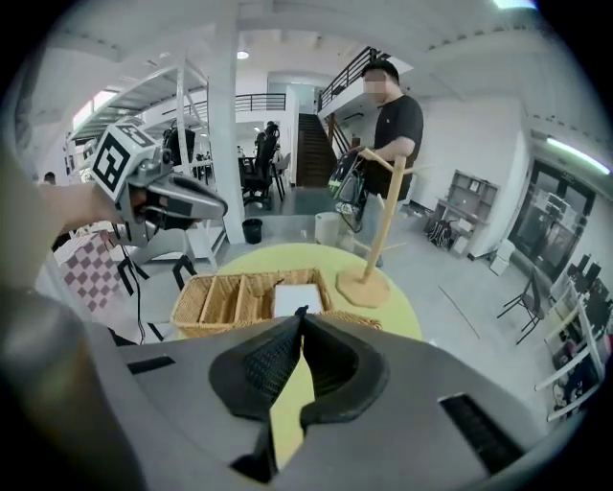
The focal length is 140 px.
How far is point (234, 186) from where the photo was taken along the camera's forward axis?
1.425 meters

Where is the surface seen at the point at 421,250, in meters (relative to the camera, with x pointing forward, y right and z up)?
(1.846, 1.775, -0.127)

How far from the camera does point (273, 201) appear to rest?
7.619ft

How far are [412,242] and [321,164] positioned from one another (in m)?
3.035

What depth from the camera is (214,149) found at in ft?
3.829

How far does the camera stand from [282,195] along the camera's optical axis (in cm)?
256.6

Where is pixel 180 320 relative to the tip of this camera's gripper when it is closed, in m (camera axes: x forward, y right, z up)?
(0.100, -0.234, -0.099)

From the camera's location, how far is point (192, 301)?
26.1 centimetres

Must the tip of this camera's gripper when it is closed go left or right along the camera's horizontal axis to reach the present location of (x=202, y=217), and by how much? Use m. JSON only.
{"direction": "left", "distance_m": 0.130}

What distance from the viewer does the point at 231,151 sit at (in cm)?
123.3

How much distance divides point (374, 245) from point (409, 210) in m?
2.933

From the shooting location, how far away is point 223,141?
1.148m

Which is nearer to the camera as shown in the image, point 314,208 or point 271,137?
point 271,137

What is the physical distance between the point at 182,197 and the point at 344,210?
1.648 meters

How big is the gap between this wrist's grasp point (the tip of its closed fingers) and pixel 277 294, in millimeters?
192

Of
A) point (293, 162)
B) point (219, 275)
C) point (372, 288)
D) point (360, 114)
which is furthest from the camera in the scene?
point (360, 114)

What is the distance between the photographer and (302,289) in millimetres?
304

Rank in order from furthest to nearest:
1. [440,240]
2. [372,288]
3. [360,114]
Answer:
[360,114]
[440,240]
[372,288]

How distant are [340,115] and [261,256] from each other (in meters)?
5.873

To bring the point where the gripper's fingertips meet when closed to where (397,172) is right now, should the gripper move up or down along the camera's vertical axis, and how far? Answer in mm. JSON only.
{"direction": "up", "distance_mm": 190}

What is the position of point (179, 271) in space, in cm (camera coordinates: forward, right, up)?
(55.1, -59.5, -14.0)

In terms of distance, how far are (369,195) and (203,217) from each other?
1001mm

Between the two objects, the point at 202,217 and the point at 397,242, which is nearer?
the point at 202,217

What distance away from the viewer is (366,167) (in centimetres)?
90.0

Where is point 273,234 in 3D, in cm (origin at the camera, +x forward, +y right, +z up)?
(201.3, -45.0, 11.2)

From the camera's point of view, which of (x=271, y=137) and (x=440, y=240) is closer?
(x=271, y=137)

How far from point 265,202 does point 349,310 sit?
78.53 inches
